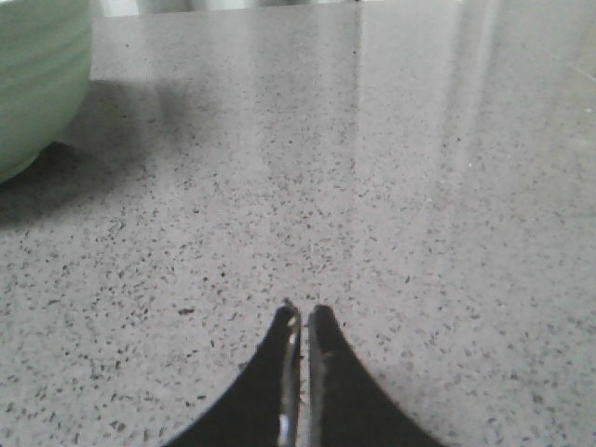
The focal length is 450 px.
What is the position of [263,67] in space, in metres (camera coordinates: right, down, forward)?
(-0.033, -0.127, 0.396)

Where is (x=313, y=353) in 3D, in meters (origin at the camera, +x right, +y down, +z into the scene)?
(0.002, 0.028, 0.091)

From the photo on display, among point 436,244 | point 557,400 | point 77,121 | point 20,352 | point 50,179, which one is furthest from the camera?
point 77,121

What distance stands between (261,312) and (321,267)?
0.111ft

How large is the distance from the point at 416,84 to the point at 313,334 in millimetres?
298

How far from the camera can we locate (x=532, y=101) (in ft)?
1.051

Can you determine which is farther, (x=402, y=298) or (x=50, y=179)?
(x=50, y=179)

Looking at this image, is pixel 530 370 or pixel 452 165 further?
pixel 452 165

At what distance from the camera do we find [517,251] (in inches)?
7.76

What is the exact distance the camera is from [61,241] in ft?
0.694

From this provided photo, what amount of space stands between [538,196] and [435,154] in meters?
0.060

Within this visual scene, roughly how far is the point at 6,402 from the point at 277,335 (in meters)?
0.107

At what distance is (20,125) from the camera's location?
214 mm

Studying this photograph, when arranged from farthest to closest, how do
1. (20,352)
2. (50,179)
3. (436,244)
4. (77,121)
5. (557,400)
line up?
(77,121)
(50,179)
(436,244)
(20,352)
(557,400)

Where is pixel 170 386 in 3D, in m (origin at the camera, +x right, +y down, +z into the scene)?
(-0.042, 0.056, 0.149)

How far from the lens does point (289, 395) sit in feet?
0.255

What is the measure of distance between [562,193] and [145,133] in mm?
246

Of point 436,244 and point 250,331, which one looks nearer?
point 250,331

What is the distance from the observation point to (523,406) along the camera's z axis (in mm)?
140

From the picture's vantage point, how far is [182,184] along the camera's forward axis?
0.248 meters

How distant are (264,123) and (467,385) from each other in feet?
0.696

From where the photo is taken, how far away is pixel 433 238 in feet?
0.675

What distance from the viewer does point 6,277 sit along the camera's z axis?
0.193 m
